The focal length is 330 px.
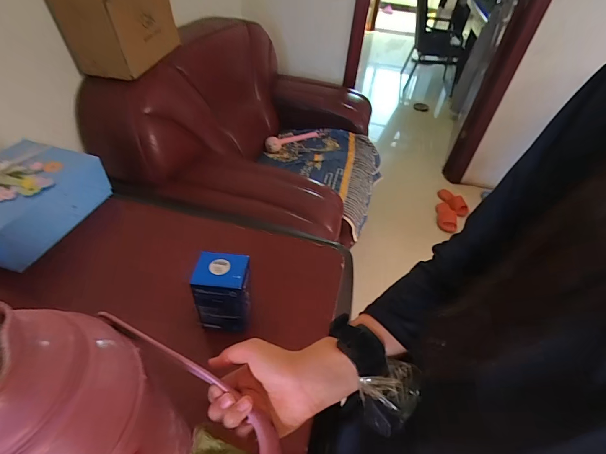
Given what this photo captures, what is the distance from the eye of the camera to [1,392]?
0.636 feet

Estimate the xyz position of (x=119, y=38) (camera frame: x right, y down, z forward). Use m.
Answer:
(-0.538, -0.553, 0.954)

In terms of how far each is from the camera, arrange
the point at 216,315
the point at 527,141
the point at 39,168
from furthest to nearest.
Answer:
the point at 527,141 > the point at 39,168 > the point at 216,315

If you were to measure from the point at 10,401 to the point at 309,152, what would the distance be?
61.34 inches

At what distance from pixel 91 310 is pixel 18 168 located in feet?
1.155

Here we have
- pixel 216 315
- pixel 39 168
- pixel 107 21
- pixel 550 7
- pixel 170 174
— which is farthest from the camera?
pixel 550 7

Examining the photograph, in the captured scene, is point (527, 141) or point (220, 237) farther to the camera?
point (527, 141)

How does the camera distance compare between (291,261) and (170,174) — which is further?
(170,174)

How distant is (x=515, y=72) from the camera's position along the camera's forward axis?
1.786m

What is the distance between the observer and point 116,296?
719 mm

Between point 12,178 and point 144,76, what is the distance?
1.805 ft

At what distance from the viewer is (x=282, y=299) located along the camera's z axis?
30.39 inches

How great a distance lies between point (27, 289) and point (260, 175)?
75.2 cm

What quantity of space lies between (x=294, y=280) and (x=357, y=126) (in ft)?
4.252

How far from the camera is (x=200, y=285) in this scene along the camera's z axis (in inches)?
19.74

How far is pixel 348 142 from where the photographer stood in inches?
69.83

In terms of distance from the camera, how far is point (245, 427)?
0.966ft

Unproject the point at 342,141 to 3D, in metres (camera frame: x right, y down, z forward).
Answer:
(0.213, -0.467, 1.770)

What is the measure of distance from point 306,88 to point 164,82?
932 millimetres

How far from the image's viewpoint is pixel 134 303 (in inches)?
28.86

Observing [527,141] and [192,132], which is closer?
[192,132]

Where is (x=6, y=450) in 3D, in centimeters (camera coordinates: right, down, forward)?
(-17.1, 12.9, 18.8)

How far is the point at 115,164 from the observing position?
3.495 feet
